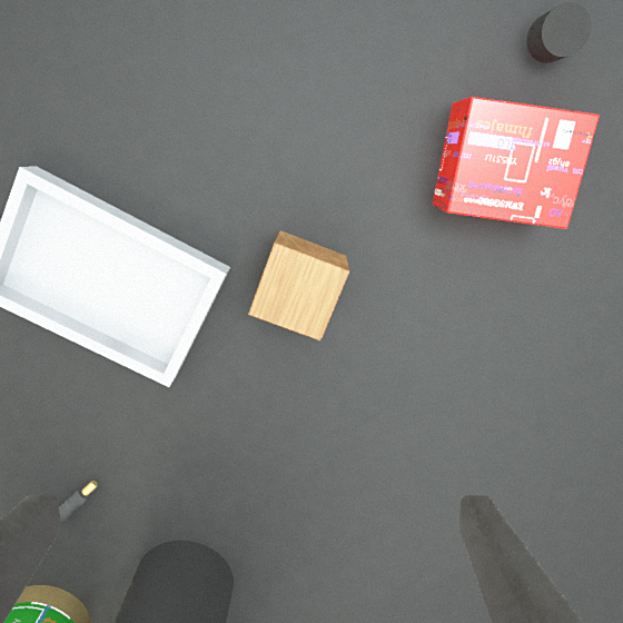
* **gap fingertips the tray at (102,276):** 24.6 cm
* **gap fingertips the cap at (559,32):** 26.3 cm
* **gap fingertips the cube at (299,286):** 17.7 cm
* **gap fingertips the box at (513,161):** 21.6 cm
* **gap fingertips the plug at (76,500):** 30.7 cm
* **gap fingertips the spot at (151,553):** 31.8 cm
